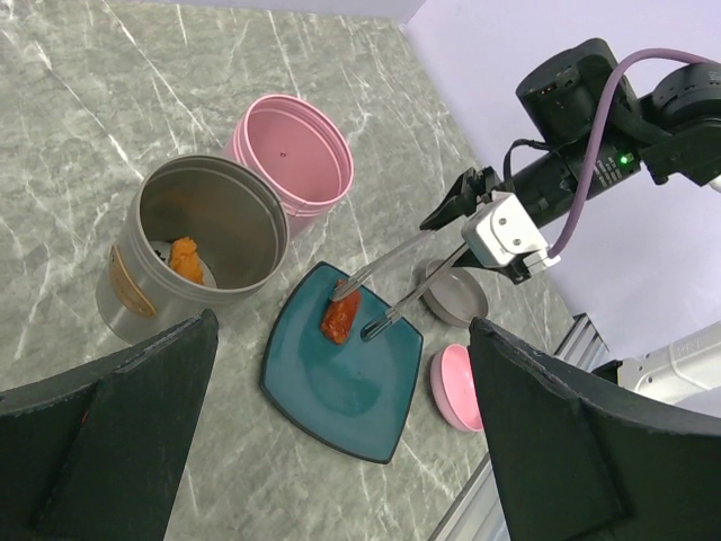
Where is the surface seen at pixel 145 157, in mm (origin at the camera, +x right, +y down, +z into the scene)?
(-218, -119, 449)

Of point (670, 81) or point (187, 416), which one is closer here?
point (187, 416)

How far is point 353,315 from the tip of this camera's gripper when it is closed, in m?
0.35

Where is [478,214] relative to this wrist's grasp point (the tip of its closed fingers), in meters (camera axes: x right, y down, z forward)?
(0.101, -0.064, 0.201)

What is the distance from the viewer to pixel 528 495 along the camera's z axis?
96 millimetres

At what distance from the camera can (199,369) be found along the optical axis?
13.5 cm

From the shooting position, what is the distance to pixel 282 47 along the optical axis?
25.18 inches

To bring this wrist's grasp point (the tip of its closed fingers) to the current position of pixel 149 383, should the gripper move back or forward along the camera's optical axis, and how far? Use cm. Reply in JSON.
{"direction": "back", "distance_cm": 4.6}

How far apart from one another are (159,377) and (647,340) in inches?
37.98

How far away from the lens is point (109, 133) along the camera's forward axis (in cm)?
43.6

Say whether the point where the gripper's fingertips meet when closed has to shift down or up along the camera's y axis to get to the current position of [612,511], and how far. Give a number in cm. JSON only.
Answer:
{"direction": "down", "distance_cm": 1.8}

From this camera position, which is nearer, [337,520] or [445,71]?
[337,520]

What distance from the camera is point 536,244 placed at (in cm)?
34.1

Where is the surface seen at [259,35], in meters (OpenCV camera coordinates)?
(-0.141, -0.338, 0.621)

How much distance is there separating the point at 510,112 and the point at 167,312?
775 millimetres

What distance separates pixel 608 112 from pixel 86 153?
0.46m

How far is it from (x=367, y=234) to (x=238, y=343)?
245 millimetres

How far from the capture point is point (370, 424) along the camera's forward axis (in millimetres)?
473

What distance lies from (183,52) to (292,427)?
0.45m

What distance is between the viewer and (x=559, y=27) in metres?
0.76

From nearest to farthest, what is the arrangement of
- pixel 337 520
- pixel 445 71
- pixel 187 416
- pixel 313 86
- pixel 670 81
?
pixel 187 416
pixel 670 81
pixel 337 520
pixel 313 86
pixel 445 71

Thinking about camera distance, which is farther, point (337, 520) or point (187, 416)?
point (337, 520)

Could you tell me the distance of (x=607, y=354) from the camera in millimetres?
894

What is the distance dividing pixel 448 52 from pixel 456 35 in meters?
0.03

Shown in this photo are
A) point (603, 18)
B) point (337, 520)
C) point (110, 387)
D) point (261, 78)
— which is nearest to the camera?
point (110, 387)

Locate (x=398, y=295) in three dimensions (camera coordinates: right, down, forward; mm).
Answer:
(53, 30, 593)

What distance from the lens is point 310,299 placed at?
484 millimetres
